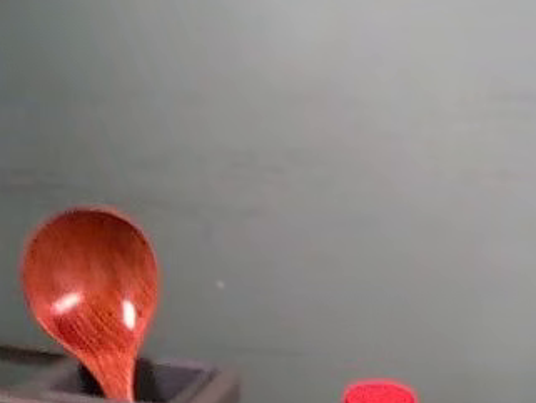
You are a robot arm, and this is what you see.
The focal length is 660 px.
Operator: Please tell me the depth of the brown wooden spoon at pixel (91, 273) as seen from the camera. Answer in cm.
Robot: 30.6 cm
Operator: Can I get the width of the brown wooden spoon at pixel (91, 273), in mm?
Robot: 59 mm
